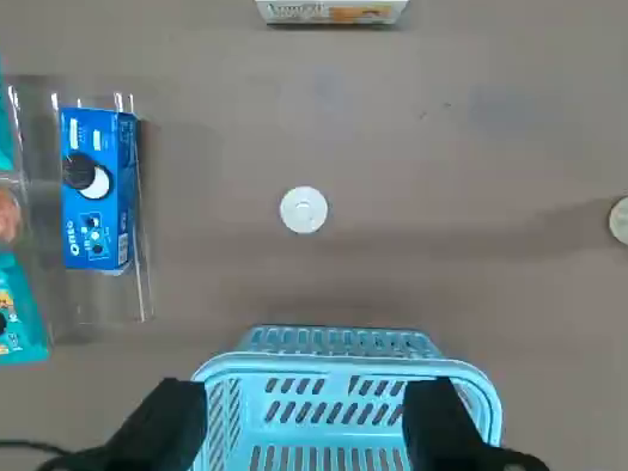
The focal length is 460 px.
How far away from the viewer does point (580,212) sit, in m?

approximately 0.588 metres

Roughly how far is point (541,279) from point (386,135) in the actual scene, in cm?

approximately 28.5 centimetres

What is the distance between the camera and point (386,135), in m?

approximately 0.577 metres

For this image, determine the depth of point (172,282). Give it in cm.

approximately 61.9 centimetres

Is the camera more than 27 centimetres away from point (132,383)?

yes

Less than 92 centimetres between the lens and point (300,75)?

yes

